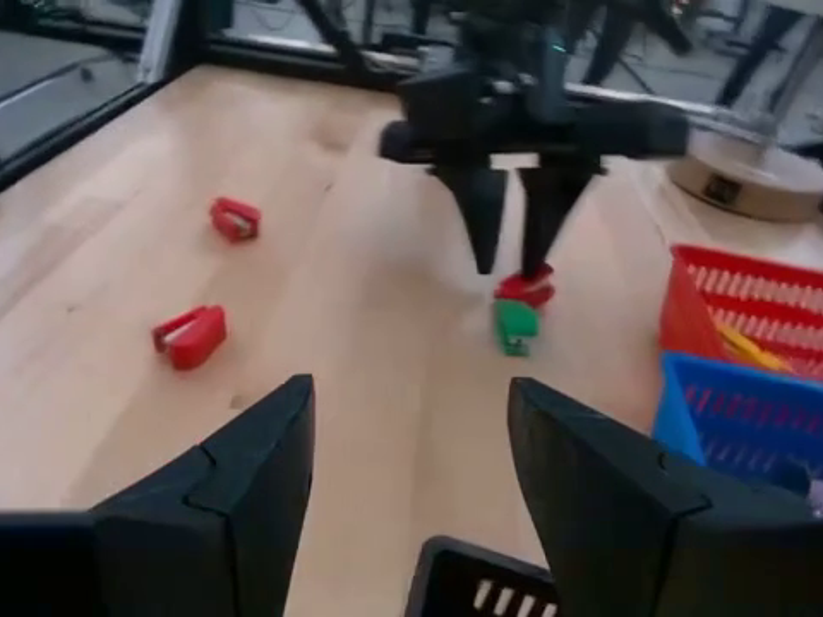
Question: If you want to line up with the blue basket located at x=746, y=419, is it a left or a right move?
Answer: The answer is right.

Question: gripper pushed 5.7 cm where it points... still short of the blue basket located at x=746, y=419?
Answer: Yes.

